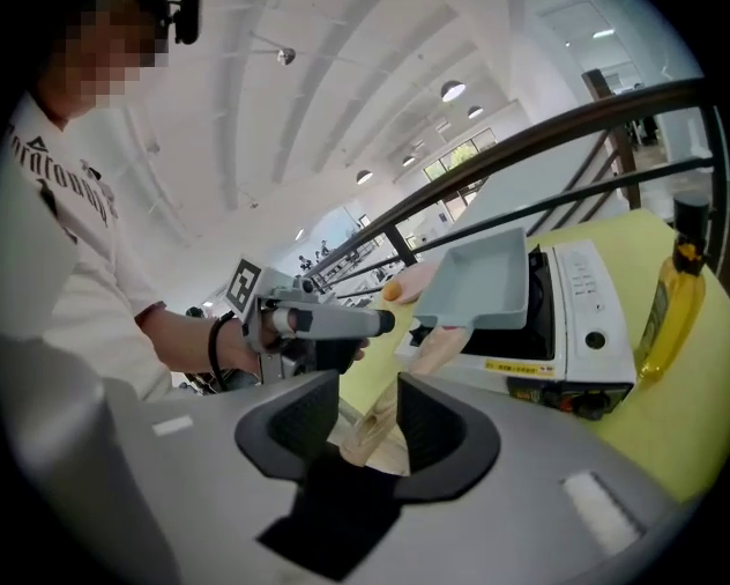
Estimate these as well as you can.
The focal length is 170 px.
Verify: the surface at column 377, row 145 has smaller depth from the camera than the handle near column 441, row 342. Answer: Nope.
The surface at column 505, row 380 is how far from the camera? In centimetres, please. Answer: 16.0
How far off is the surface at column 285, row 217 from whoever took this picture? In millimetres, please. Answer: 4394
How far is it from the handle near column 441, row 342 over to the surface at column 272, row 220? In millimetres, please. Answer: 5154
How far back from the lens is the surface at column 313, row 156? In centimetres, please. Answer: 387.2
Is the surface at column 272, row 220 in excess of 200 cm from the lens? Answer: Yep.
